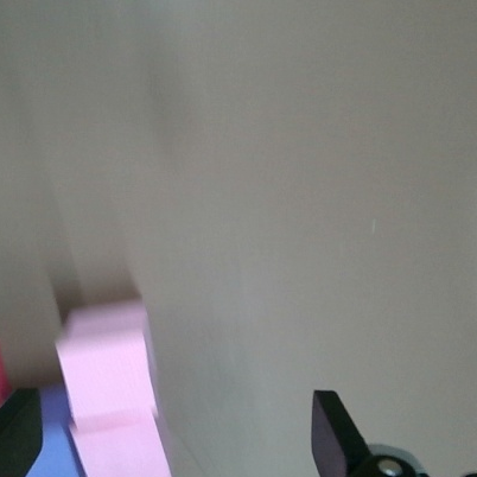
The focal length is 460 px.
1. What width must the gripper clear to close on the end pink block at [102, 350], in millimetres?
Roughly 60mm.
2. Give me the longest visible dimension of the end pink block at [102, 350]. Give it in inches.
Roughly 3.5in.
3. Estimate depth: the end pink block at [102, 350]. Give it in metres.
Roughly 0.317m.
